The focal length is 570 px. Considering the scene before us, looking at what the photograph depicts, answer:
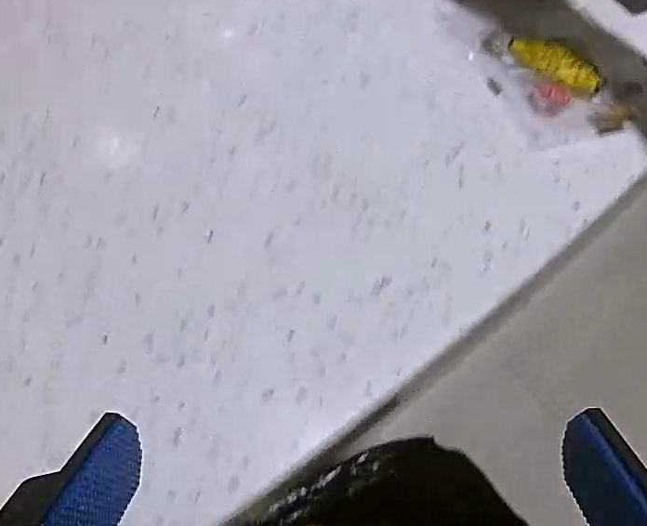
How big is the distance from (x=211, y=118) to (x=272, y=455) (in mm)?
139

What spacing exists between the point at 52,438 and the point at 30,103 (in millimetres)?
147

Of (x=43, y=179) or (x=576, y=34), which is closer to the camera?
(x=43, y=179)

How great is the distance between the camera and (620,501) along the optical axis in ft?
0.26

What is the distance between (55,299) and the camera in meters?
0.18

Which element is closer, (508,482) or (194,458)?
(194,458)

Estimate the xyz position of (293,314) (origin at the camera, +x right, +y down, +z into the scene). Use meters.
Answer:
(-0.010, 0.017, 0.193)

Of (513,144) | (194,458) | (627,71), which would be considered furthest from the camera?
(627,71)

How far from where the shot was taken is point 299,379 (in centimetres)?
18.2

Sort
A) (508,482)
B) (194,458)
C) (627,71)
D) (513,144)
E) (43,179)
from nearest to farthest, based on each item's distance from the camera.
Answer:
(194,458), (43,179), (513,144), (627,71), (508,482)

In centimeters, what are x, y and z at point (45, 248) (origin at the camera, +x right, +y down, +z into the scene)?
(-10.0, -0.5, 18.9)

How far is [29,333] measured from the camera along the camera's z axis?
6.81 inches

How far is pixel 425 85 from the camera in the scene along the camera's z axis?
267 mm

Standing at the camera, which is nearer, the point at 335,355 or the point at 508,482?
the point at 335,355

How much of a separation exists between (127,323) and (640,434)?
1.15 metres

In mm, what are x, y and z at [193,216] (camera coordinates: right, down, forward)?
(-47, -17, 207)

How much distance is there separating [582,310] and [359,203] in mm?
1097

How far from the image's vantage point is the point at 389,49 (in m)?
0.28

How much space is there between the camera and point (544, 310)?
45.04 inches

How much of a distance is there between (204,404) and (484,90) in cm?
20.3

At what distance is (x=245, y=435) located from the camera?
16.9 cm

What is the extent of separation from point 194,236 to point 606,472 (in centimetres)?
15.6

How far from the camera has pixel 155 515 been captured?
0.15 meters
